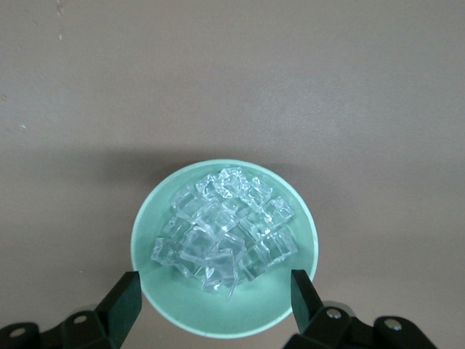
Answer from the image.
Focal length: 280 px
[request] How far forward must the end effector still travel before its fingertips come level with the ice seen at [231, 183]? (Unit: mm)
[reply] ~57 millimeters
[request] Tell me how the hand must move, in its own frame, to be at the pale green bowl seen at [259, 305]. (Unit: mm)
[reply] right by 30 millimeters, then down by 46 millimeters, then forward by 47 millimeters
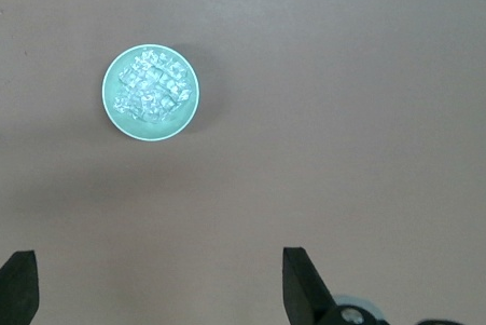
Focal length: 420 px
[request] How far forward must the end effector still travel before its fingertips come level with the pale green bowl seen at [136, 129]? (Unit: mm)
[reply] ~431 millimeters
